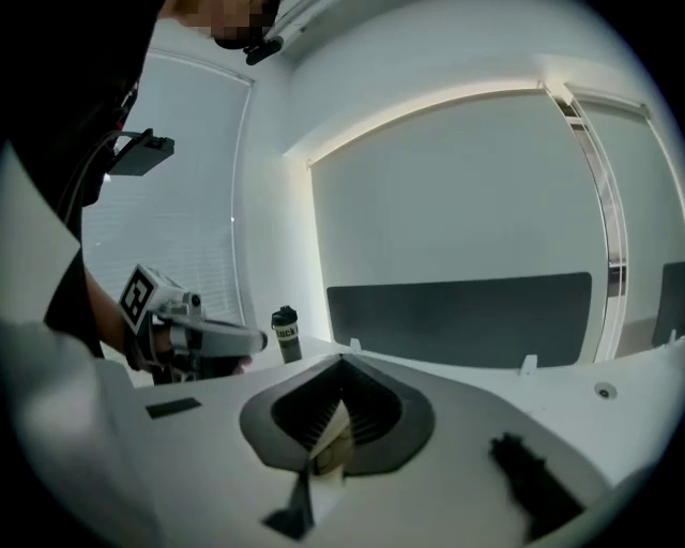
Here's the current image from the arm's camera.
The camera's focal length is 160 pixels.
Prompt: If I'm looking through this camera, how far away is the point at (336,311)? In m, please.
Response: 0.605

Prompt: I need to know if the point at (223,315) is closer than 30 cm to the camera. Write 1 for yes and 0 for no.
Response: 0

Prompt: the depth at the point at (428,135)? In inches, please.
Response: 19.1

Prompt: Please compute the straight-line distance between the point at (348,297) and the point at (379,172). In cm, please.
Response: 54.7

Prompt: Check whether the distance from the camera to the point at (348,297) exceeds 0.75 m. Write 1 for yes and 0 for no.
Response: 0

